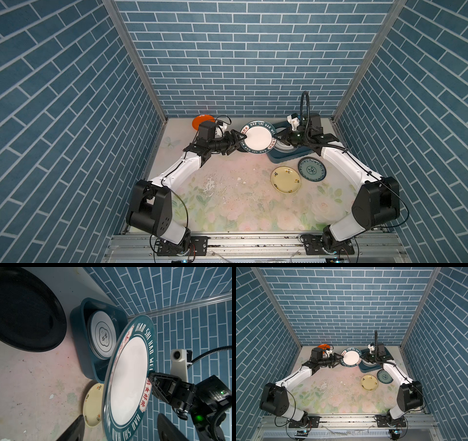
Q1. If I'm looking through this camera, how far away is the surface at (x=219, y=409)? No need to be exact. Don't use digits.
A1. two hundred nine millimetres

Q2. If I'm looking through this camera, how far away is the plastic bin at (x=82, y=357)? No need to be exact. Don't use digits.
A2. three hundred four millimetres

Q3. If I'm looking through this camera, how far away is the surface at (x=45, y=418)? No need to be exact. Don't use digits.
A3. two hundred thirty millimetres

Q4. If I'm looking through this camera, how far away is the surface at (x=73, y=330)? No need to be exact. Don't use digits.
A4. three hundred millimetres

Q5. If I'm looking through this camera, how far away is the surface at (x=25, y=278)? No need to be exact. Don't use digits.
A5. two hundred fifteen millimetres

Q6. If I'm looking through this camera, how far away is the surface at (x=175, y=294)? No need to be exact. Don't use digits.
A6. five hundred fifty-one millimetres

